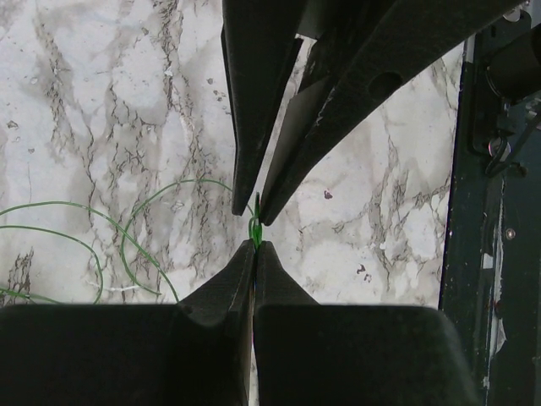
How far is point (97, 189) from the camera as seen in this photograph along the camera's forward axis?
276 mm

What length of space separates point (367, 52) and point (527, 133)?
1.376 feet

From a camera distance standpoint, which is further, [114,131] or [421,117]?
[421,117]

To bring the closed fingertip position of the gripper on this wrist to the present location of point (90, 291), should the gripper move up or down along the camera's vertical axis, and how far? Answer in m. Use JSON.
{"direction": "down", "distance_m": 0.049}

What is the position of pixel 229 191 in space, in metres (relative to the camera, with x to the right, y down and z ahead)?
(-0.040, -0.014, 0.302)

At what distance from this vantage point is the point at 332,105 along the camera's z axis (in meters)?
0.09

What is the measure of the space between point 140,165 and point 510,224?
1.303 ft

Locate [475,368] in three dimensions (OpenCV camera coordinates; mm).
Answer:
(211, 168, 341)

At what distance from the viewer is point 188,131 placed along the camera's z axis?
0.30 meters

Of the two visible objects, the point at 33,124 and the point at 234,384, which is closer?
the point at 234,384

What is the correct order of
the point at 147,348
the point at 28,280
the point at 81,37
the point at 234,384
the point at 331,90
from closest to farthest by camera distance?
the point at 147,348, the point at 234,384, the point at 331,90, the point at 28,280, the point at 81,37

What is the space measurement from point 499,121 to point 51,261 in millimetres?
468

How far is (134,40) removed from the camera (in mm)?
298

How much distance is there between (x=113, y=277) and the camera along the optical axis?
0.27 m

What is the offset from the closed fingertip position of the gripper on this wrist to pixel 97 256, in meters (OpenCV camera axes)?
(-0.137, 0.022, 0.120)

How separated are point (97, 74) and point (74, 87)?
0.02 metres

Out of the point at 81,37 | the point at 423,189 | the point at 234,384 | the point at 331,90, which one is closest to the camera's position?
the point at 234,384

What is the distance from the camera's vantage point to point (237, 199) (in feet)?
0.43

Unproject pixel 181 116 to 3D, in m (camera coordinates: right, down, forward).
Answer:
(-0.083, -0.082, 0.300)

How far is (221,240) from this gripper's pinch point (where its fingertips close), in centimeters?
15.2

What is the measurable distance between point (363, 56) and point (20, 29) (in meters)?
0.33

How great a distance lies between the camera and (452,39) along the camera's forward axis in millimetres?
70

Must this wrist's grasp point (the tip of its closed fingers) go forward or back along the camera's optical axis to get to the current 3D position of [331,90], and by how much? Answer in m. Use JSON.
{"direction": "back", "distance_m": 0.060}

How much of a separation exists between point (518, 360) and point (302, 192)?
0.980 feet

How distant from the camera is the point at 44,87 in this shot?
0.28m

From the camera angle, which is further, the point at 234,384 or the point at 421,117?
the point at 421,117

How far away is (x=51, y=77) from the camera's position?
27.7 cm
